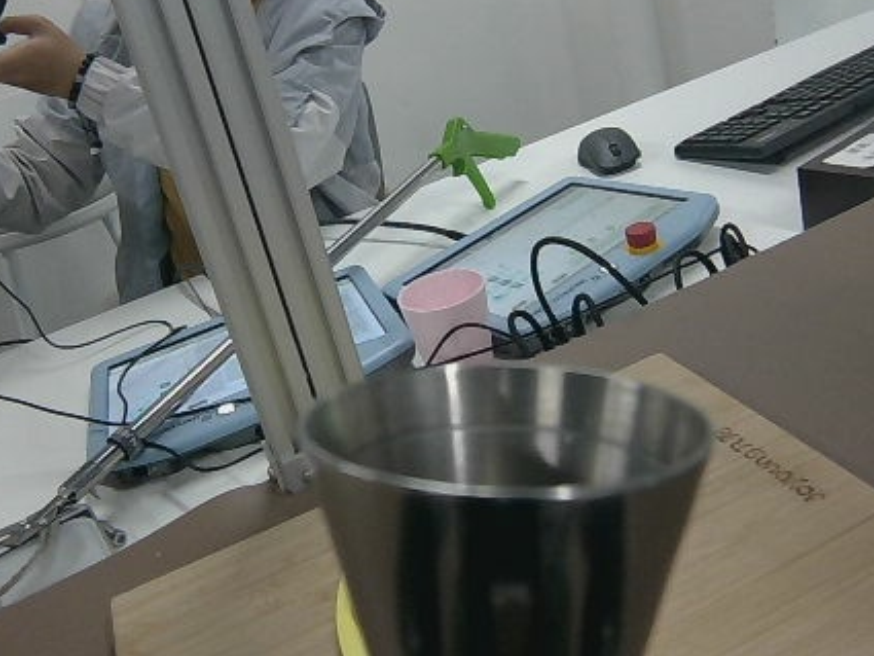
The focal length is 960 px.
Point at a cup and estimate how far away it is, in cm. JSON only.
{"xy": [506, 506], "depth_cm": 13.8}
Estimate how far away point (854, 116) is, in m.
1.120
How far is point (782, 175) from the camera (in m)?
1.032
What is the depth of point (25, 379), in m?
1.062
